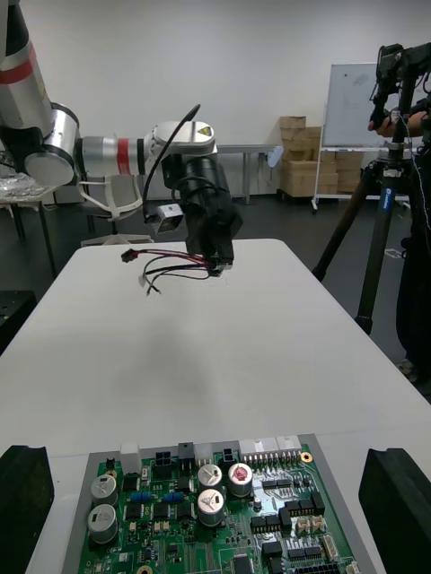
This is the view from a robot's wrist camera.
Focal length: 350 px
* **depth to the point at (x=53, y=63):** 411.7 centimeters
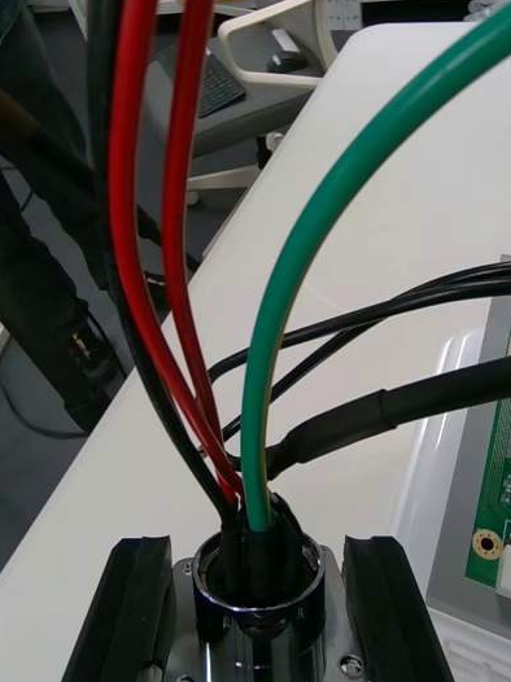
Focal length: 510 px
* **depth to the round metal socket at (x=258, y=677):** 8.6 centimeters
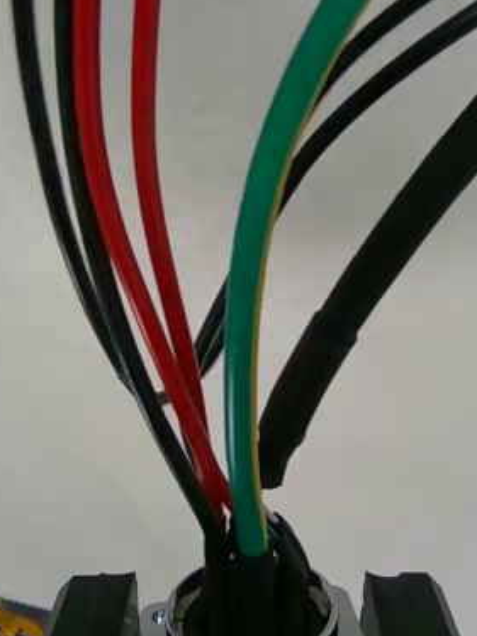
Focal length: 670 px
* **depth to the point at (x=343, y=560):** 25.5 centimeters
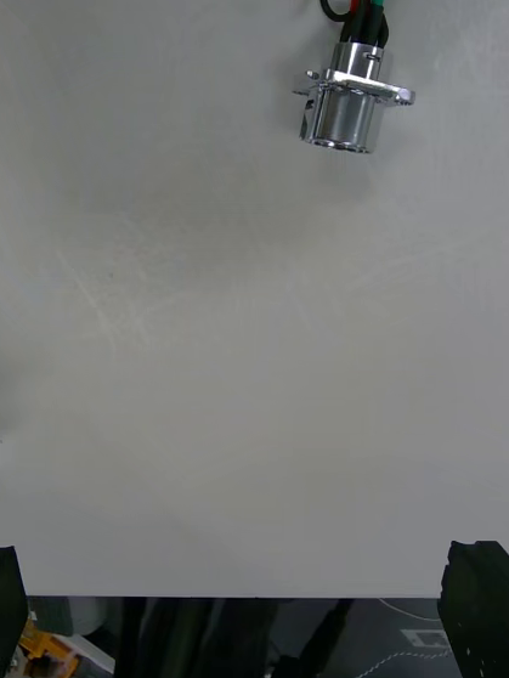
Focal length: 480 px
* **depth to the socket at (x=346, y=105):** 16.2 centimeters
